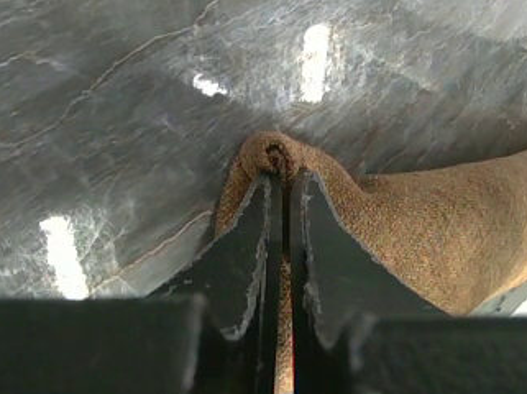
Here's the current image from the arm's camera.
> How far in the gripper's pointing direction does the brown cloth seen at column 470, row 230 lie beyond the fingertips? Reply in plain English.
About 0.013 m, forward only.
> What lateral offset separates the brown cloth from the gripper's fingertips? Reply in plain English.
Should be 0.054 m right.
